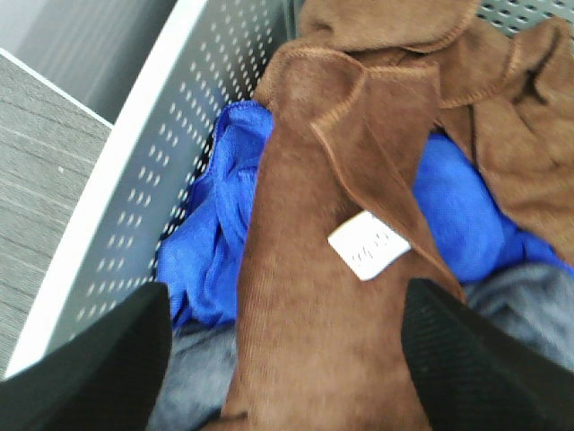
Query: In this photo, would you say the towel seen at (309, 153) is down or up from the blue cloth seen at (211, 243)? Answer in JSON.
Result: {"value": "up"}
Query: quick one: does the towel seen at (309, 153) move right or left to get to the blue cloth seen at (211, 243)? Answer in JSON.
Result: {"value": "left"}
